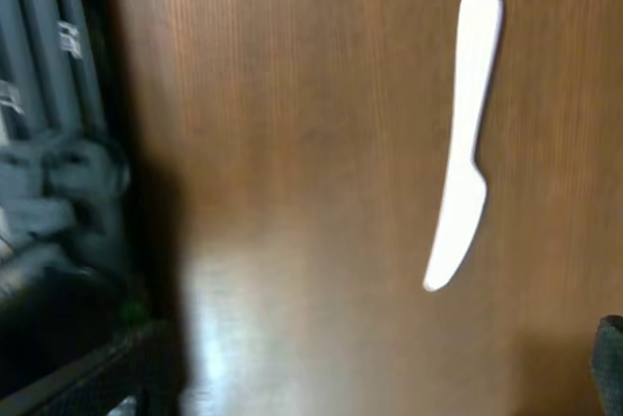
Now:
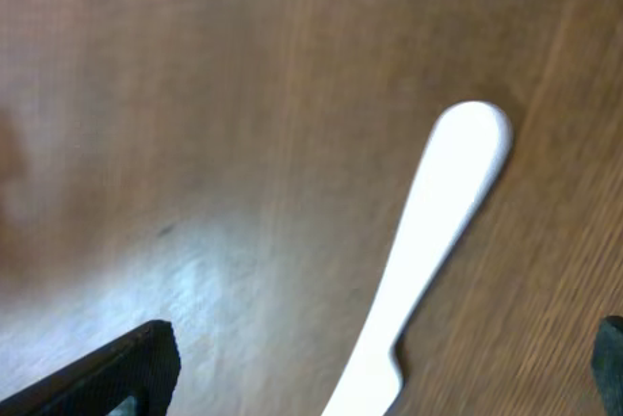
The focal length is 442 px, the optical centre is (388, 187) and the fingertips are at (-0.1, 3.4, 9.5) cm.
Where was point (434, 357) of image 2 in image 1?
[501, 162]
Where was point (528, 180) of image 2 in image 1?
[520, 25]
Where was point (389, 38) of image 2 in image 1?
out of view
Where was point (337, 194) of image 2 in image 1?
[413, 71]
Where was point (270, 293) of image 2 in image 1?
[386, 155]
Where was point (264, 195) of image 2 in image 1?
[368, 87]
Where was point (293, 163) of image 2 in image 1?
[382, 60]
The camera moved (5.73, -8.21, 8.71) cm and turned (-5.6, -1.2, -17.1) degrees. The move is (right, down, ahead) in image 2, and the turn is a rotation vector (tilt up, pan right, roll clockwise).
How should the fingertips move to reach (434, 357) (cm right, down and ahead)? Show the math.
Match in image 1: (501, 162)
Lens distortion: small
With the camera's turn undone = (501, 162) rotated by (5.6, 1.2, 17.1) degrees = (520, 155)
Shift in y = 155 - 357 = -202 px
Pixels from centre = 155 - 187 = -32 px
Depth = (focal length * move down - pixels from centre * move ahead) / shift = (442 * (-8.21) - (-32) * 8.71) / (-202) = (-3628.82 - (-278.72)) / (-202) = -3350.1 / (-202) = 16.6 cm
Right of the camera = (x - centre x) * depth / focal length = (434 - 388) * 16.6 / 442 = 1.7 cm
Down from the camera = (y - centre y) * depth / focal length = (357 - 187) * 16.6 / 442 = 6.4 cm
Offset = (right, down, depth) - fingertips = (1.7, 6.4, 16.6) - (-0.1, 3.4, 9.5) = (1.8, 3.0, 7.1) cm
Between the fingers? no
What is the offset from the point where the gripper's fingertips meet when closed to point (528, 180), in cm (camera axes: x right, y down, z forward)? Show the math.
Match in image 1: (520, 25)
Lens distortion: small
With the camera's turn undone = (520, 25) rotated by (5.6, 1.2, 17.1) degrees = (586, 24)
Shift in y = 24 - 180 = -156 px
Pixels from centre = 24 - 187 = -163 px
Depth = (focal length * move down - pixels from centre * move ahead) / shift = (442 * (-8.21) - (-163) * 8.71) / (-156) = (-3628.82 - (-1419.73)) / (-156) = -2209.09 / (-156) = 14.2 cm
Right of the camera = (x - centre x) * depth / focal length = (528 - 388) * 14.2 / 442 = 4.5 cm
Down from the camera = (y - centre y) * depth / focal length = (180 - 187) * 14.2 / 442 = -0.2 cm
Offset = (right, down, depth) - fingertips = (4.5, -0.2, 14.2) - (-0.1, 3.4, 9.5) = (4.6, -3.6, 4.7) cm
Between the fingers? no
